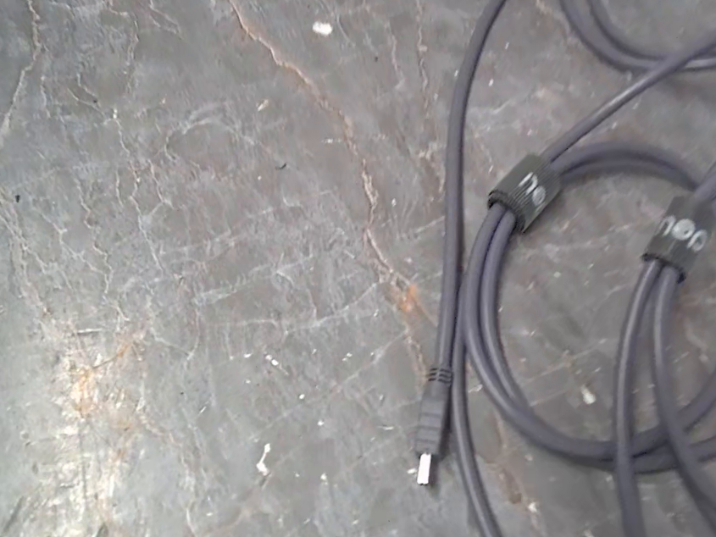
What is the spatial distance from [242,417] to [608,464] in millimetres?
113

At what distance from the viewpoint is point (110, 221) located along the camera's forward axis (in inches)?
7.91

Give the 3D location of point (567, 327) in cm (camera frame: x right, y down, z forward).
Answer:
(7.2, 1.9, 18.8)

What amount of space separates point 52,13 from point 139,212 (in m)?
0.098

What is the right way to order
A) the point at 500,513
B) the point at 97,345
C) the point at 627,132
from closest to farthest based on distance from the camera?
1. the point at 500,513
2. the point at 97,345
3. the point at 627,132

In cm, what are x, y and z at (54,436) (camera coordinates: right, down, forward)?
(-8.6, 4.6, 16.8)

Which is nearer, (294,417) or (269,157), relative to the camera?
(294,417)

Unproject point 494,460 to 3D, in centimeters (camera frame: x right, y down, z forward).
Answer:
(4.2, 5.5, 16.7)

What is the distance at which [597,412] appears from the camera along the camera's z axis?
0.175 metres

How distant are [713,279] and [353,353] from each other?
0.440 feet

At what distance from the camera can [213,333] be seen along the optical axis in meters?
0.184

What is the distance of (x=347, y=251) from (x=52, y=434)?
10.3cm

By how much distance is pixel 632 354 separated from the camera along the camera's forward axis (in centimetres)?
16.7

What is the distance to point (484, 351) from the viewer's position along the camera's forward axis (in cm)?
18.2

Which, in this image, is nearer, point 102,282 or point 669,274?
point 669,274

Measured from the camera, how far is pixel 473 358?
179 millimetres

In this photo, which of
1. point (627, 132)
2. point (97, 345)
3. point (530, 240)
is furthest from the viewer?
point (627, 132)

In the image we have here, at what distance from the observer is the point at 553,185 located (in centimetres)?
20.1

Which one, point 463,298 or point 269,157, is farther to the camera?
point 269,157

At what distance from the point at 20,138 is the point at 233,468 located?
137mm

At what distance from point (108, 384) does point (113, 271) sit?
3.6 centimetres

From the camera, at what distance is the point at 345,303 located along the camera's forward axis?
0.190m

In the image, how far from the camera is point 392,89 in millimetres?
234
